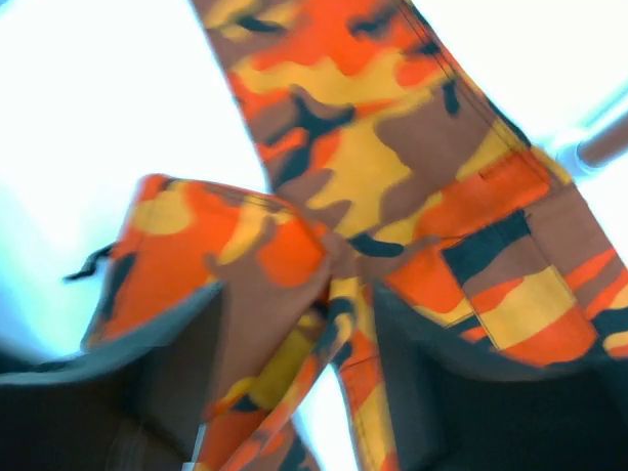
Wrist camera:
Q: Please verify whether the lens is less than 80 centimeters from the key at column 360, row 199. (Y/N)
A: I can't spot any key.
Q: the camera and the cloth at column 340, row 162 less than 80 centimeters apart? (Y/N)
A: Y
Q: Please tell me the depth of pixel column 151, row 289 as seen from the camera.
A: About 35.4 centimeters.
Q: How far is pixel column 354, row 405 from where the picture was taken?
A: It's about 30.0 centimeters away.
